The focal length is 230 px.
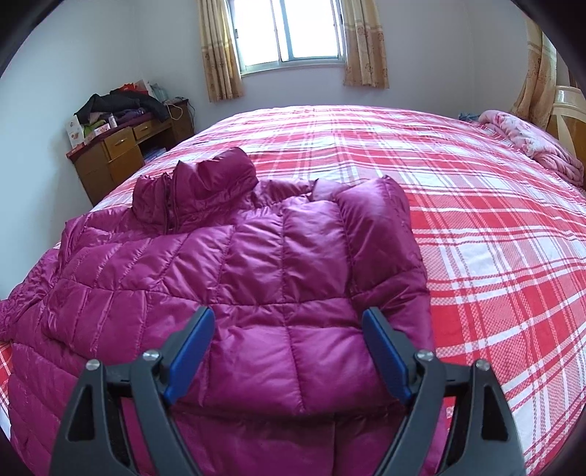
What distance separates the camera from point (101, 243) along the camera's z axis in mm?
216

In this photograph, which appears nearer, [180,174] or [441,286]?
[441,286]

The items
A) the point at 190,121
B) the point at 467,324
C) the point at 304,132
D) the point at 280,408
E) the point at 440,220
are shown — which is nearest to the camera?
the point at 280,408

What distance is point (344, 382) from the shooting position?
0.308ft

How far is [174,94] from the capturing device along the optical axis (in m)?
1.686

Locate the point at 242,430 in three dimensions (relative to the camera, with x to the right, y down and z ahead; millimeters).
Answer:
(-23, 93, 87)

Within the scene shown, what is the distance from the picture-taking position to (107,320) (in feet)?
0.425

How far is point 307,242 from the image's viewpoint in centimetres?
17.2

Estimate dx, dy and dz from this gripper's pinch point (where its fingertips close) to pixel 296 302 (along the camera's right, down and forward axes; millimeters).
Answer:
(6, -3, 11)

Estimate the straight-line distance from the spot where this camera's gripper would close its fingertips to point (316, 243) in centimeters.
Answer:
6.2

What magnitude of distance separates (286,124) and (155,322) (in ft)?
2.145

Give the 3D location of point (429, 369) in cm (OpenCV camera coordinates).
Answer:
(5.2, 4.3, 6.1)

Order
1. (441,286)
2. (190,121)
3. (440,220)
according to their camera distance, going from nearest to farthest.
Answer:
(441,286) < (440,220) < (190,121)

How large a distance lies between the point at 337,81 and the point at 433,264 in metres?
1.980

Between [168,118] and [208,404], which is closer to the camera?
[208,404]

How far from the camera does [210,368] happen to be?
0.357 ft

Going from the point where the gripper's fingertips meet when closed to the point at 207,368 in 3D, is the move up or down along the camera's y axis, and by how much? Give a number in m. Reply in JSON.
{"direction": "down", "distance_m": 0.030}

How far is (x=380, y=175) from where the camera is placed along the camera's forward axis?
0.281 metres

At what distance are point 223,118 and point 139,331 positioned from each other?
2250 millimetres

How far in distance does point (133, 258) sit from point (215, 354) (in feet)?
0.445

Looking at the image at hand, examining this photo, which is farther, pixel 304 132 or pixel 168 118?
pixel 168 118

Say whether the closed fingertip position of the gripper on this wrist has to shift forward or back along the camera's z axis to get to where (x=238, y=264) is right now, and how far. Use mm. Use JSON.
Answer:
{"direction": "forward", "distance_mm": 38}

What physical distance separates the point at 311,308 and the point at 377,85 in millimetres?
1948

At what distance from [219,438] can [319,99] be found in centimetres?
211.2

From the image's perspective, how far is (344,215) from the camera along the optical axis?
0.592 feet

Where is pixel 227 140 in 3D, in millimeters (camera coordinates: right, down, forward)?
(-158, -300, 548)

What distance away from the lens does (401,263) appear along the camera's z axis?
0.128m
